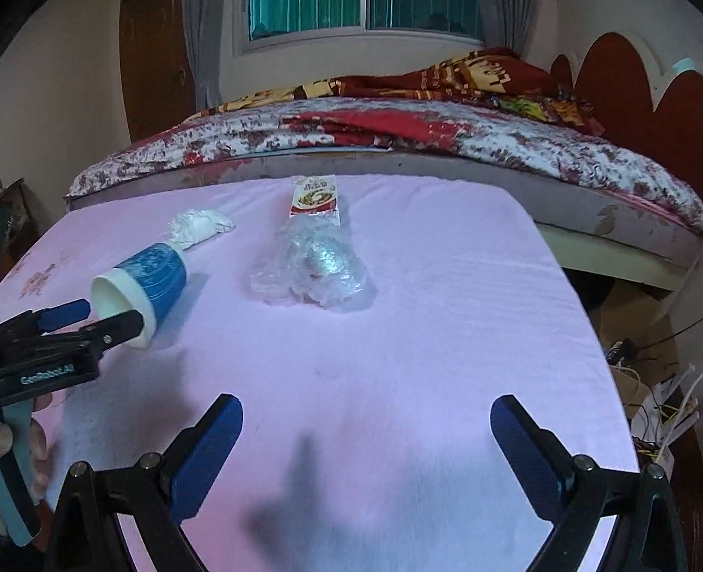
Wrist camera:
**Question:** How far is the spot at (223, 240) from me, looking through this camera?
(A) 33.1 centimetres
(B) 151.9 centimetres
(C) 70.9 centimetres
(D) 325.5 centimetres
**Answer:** (A)

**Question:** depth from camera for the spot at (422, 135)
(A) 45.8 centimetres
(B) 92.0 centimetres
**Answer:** (A)

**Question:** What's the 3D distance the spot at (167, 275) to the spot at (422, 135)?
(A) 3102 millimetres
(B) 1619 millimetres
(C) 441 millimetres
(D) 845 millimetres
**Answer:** (C)

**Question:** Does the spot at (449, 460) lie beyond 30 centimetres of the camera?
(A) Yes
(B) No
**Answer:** (B)

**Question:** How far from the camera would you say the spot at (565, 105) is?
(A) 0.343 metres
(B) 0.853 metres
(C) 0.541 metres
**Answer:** (B)

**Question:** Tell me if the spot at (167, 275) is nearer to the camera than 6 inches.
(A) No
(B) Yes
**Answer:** (A)

